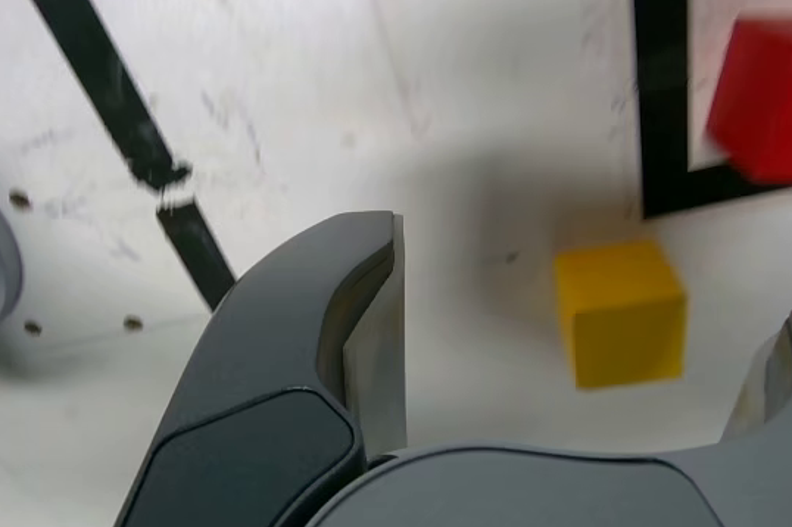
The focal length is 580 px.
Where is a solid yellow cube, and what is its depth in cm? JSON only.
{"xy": [620, 293], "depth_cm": 20.6}
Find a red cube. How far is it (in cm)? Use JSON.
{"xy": [785, 109], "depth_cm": 16.0}
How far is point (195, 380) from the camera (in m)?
0.080
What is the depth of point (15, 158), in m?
0.225
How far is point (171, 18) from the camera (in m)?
0.192
